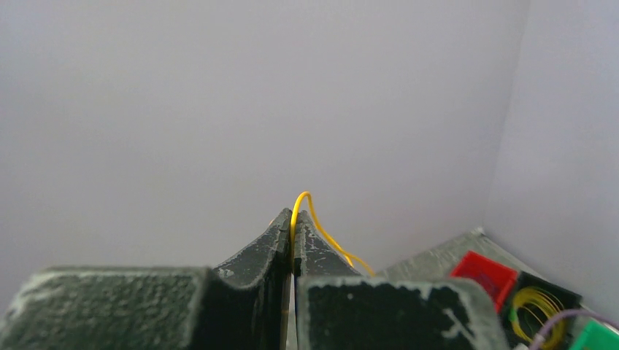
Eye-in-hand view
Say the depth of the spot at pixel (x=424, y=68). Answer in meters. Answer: 0.674 m.
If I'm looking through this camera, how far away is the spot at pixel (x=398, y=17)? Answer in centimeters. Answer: 60.0 cm.
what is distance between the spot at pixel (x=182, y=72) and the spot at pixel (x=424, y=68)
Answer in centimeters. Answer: 48.8 cm.
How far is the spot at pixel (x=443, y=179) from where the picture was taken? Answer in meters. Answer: 0.853 m.
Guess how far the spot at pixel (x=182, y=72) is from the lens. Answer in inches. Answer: 19.6 in.
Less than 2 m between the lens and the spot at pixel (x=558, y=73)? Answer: Yes.
